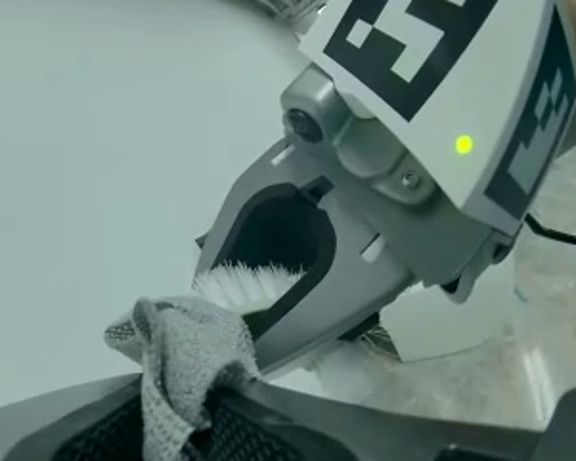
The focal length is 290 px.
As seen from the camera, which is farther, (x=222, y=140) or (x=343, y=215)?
(x=222, y=140)

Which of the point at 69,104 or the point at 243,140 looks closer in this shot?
the point at 69,104

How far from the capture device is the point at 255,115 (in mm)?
1628

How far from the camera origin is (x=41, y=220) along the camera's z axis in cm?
43.1

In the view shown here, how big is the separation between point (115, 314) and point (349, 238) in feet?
1.899

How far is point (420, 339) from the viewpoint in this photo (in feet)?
4.833

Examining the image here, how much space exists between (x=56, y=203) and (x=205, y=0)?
7.305 ft

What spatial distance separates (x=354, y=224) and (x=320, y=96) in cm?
4.8

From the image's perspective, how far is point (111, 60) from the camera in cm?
78.7

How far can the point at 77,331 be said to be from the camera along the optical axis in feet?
1.407

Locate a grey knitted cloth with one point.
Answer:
(186, 398)

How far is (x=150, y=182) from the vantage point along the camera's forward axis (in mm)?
748

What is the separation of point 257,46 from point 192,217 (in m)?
2.164

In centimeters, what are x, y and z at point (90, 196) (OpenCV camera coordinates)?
(-44.6, -8.6, 55.9)

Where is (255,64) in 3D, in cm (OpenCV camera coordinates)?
(-17.2, -126.9, 208.4)

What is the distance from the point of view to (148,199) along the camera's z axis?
71.7cm

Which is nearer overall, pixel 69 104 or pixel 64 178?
pixel 64 178

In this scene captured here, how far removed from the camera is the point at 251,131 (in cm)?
149.1
